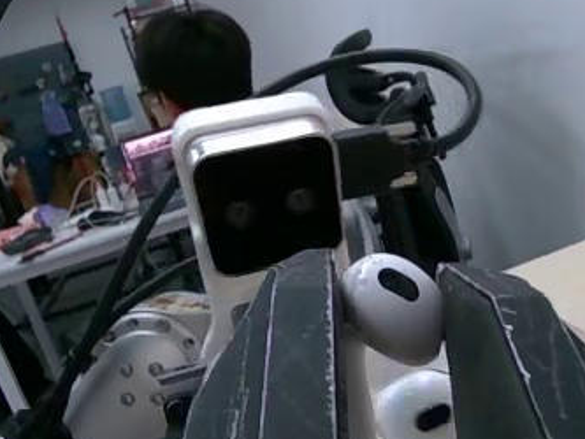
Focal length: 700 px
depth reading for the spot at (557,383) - 0.066 m
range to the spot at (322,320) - 0.075 m
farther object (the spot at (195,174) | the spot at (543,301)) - the spot at (195,174)
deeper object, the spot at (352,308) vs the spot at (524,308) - the spot at (352,308)
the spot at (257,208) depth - 0.198 m
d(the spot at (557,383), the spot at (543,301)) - 0.014 m
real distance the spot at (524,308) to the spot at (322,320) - 0.023 m
